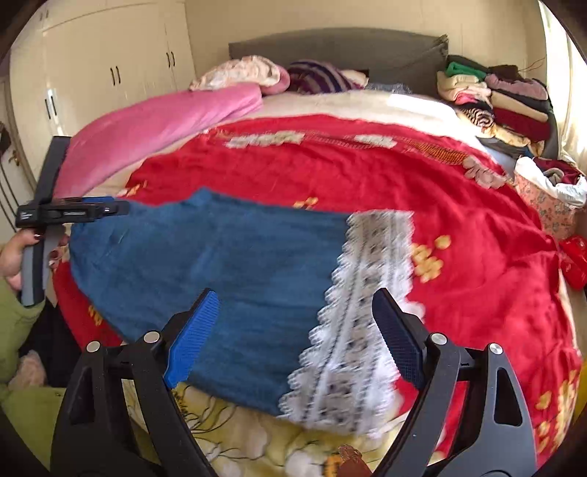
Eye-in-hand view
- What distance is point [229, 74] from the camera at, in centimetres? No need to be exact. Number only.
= 105
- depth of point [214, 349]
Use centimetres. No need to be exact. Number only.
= 15
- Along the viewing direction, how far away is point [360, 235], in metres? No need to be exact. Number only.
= 0.21
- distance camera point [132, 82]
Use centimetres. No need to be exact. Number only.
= 157
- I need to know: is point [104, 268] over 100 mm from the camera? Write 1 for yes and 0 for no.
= 1
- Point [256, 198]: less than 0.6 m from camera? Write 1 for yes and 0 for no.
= 1
